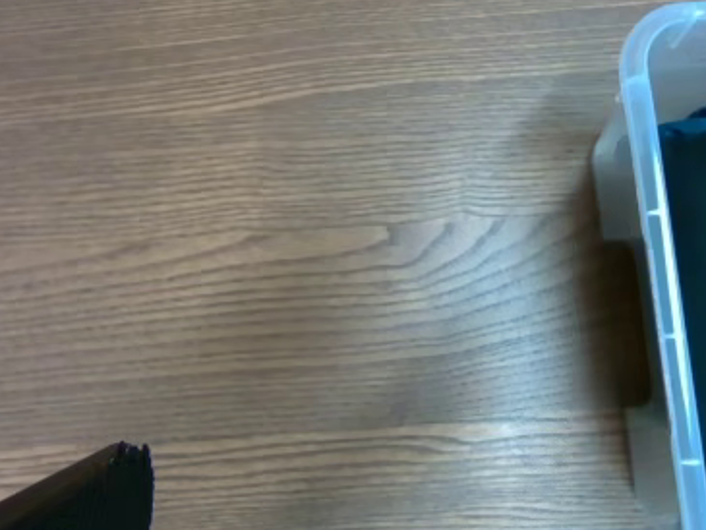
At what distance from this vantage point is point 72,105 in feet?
1.40

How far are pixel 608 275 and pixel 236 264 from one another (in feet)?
0.76

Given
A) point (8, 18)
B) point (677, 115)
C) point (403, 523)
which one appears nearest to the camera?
point (677, 115)

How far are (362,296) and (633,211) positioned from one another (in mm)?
168

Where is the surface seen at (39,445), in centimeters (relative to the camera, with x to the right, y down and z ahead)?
(-18.6, 10.9, 41.1)

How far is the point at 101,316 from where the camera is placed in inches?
16.24

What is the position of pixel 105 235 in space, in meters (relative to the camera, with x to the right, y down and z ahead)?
(-0.151, -0.019, 0.417)

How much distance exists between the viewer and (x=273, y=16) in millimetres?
414

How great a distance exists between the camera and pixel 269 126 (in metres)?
0.41

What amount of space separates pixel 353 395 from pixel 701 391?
8.16 inches

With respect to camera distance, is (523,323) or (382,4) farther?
(382,4)

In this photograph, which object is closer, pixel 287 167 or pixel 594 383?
pixel 594 383

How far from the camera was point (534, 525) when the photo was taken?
1.200 feet

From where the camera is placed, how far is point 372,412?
15.15 inches

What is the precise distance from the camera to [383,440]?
0.38m

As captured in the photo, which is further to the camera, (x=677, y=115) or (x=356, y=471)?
(x=356, y=471)

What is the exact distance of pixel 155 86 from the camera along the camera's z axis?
0.42 m

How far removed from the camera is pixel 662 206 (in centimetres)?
23.7

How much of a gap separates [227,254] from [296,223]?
4.7 cm

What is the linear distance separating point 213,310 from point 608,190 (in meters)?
0.25

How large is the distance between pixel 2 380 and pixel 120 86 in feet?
0.64

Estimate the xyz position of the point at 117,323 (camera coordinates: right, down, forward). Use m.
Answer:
(-0.142, 0.036, 0.411)

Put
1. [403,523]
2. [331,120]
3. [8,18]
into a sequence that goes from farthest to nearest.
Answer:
1. [8,18]
2. [331,120]
3. [403,523]
